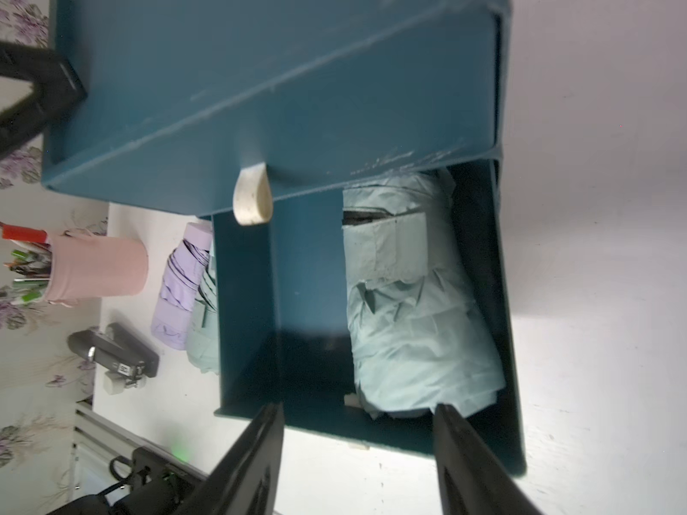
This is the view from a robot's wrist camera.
- Range to the pink pen cup at <98, 271>, in cm? Reply in plain English.
- The pink pen cup at <98, 271> lies at roughly 42.3 cm from the camera.
- quick q: the surface at <554, 277> farther from cam than the folded mint umbrella at <414, 303>? Reply YES or NO.
- YES
- I'm wondering how far the pink pen cup at <98, 271> is from the folded mint umbrella at <414, 303>. Use cm. Reply in plain English.
- The straight-line distance between the folded mint umbrella at <414, 303> and the pink pen cup at <98, 271> is 47.7 cm.
